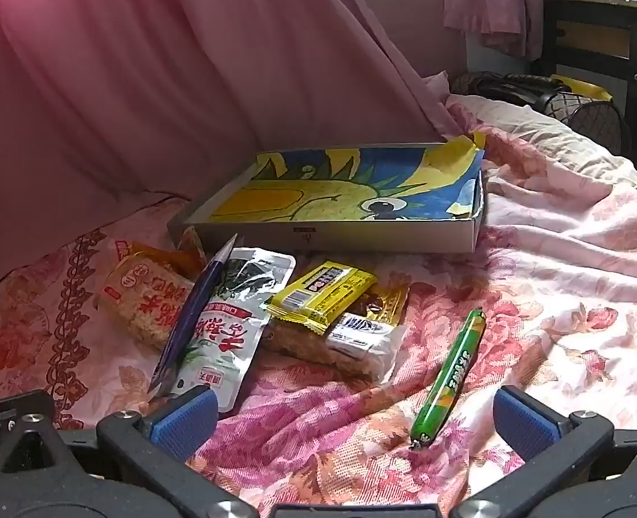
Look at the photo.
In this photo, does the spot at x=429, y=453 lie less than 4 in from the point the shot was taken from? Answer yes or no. No
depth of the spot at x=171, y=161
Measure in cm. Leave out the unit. 67.5
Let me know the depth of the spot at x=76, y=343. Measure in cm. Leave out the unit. 37.8
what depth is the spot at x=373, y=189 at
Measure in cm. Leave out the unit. 55.0
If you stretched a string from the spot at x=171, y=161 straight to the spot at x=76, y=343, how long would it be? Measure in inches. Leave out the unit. 15.2
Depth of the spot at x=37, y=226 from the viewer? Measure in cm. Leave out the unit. 57.9
